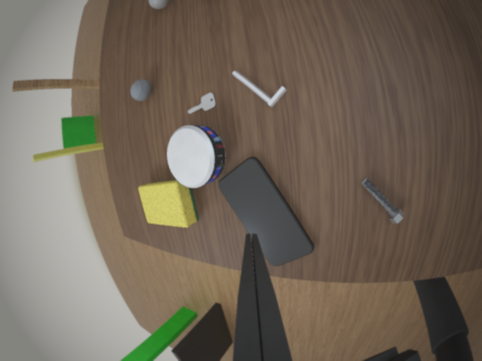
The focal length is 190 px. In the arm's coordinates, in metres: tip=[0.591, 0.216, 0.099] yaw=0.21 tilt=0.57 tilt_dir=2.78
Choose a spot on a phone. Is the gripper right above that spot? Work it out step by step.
Phone: at (265, 213)
Where the gripper would land: (289, 191)
Offset right in the image ≈ -0.027 m
Offset up in the image ≈ -0.030 m
Image right, in the arm's axes = (cos(yaw), sin(yaw)) = (cos(0.21), sin(0.21)) = (0.978, 0.208)
Image up, in the arm's axes = (-sin(yaw), cos(yaw)) = (-0.208, 0.978)
Move = offset right · image right + offset up · image up = -0.027 · (0.978, 0.208) + (-0.030) · (-0.208, 0.978) = (-0.020, -0.035) m
Target = tip + move = (0.591, 0.216) + (-0.020, -0.035) = (0.571, 0.181) m
Length of the move = √((-0.020)² + (-0.035)²) = 0.040 m
Lined up (within 0.02 m)? 0.040 ≥ 0.02, so no
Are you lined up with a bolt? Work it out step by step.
Bolt: at (386, 204)
Where the gripper would land: (289, 191)
Offset right in the image ≈ 0.119 m
Offset up in the image ≈ 0.004 m
Image right, in the arm's axes = (cos(yaw), sin(yaw)) = (cos(0.21), sin(0.21)) = (0.978, 0.208)
Image up, in the arm's axes = (-sin(yaw), cos(yaw)) = (-0.208, 0.978)
Move = offset right · image right + offset up · image up = 0.119 · (0.978, 0.208) + 0.004 · (-0.208, 0.978) = (0.116, 0.029) m
Target = tip + move = (0.591, 0.216) + (0.116, 0.029) = (0.707, 0.245) m
Length of the move = √(0.116² + 0.029²) = 0.120 m
Lined up (within 0.02 m)? 0.120 ≥ 0.02, so no
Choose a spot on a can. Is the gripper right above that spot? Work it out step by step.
Can: at (196, 155)
Where the gripper would land: (289, 191)
Offset right in the image ≈ -0.113 m
Offset up in the image ≈ 0.042 m
Image right, in the arm's axes = (cos(yaw), sin(yaw)) = (cos(0.21), sin(0.21)) = (0.978, 0.208)
Image up, in the arm's axes = (-sin(yaw), cos(yaw)) = (-0.208, 0.978)
Move = offset right · image right + offset up · image up = -0.113 · (0.978, 0.208) + 0.042 · (-0.208, 0.978) = (-0.119, 0.018) m
Target = tip + move = (0.591, 0.216) + (-0.119, 0.018) = (0.472, 0.234) m
Length of the move = √((-0.119)² + 0.018²) = 0.120 m
Lined up (within 0.02 m)? 0.120 ≥ 0.02, so no
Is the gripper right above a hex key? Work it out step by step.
Hex key: at (259, 91)
Where the gripper would land: (289, 191)
Offset right in the image ≈ -0.039 m
Offset up in the image ≈ 0.121 m
Image right, in the arm's axes = (cos(yaw), sin(yaw)) = (cos(0.21), sin(0.21)) = (0.978, 0.208)
Image up, in the arm's axes = (-sin(yaw), cos(yaw)) = (-0.208, 0.978)
Move = offset right · image right + offset up · image up = -0.039 · (0.978, 0.208) + 0.121 · (-0.208, 0.978) = (-0.063, 0.110) m
Target = tip + move = (0.591, 0.216) + (-0.063, 0.110) = (0.528, 0.326) m
Length of the move = √((-0.063)² + 0.110²) = 0.127 m
Lined up (within 0.02 m)? 0.127 ≥ 0.02, so no
